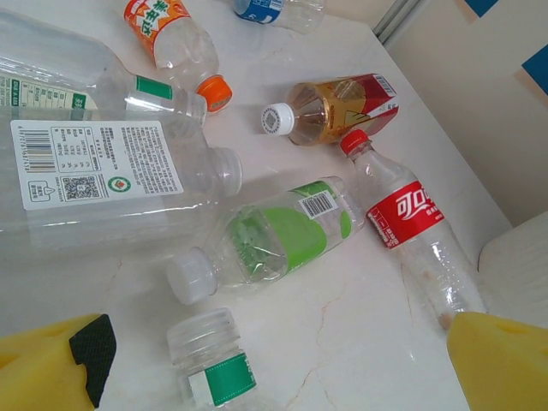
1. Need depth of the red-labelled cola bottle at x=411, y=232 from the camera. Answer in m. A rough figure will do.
0.32 metres
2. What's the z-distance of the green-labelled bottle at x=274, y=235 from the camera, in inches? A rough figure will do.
9 inches
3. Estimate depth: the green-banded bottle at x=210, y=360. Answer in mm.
178 millimetres
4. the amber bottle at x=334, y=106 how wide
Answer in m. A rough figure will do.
0.06 metres
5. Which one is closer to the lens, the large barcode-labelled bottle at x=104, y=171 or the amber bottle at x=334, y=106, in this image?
the large barcode-labelled bottle
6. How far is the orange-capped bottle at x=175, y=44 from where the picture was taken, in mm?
293 millimetres
